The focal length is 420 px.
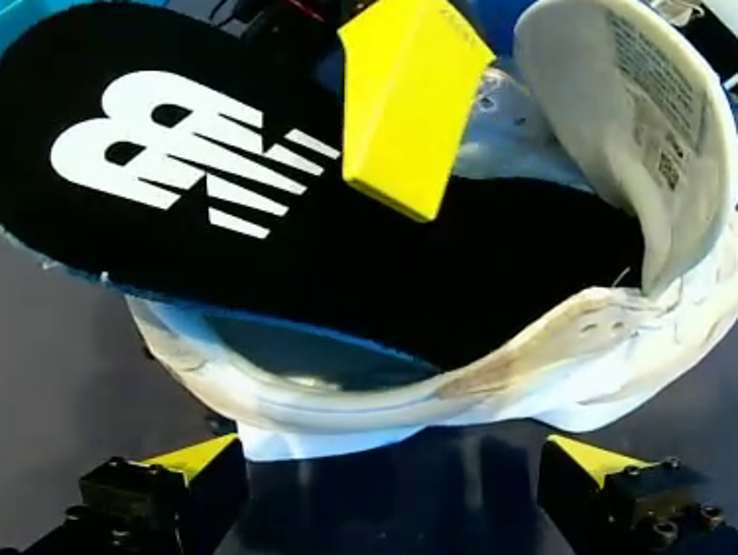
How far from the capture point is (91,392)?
0.189 metres

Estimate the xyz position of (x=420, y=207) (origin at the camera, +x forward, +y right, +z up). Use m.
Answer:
(0.072, 0.009, 0.012)

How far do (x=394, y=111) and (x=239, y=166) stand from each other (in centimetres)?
2.9

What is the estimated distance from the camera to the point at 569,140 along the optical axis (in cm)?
11.6

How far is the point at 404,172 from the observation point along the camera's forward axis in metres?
0.070

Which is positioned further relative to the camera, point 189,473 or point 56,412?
point 56,412

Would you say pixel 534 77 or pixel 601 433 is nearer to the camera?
pixel 534 77

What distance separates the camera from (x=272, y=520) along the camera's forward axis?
0.531 feet

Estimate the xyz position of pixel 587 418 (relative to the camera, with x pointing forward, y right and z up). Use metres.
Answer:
(0.161, 0.097, -0.063)

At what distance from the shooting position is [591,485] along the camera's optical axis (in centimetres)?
7.7

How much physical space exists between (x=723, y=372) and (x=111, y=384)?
0.353m

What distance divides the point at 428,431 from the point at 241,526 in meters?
0.099

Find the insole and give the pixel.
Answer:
[162,178]

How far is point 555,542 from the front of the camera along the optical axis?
0.150m

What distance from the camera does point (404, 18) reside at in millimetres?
71

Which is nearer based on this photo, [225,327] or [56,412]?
[225,327]

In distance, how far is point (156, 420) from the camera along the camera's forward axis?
7.21 inches
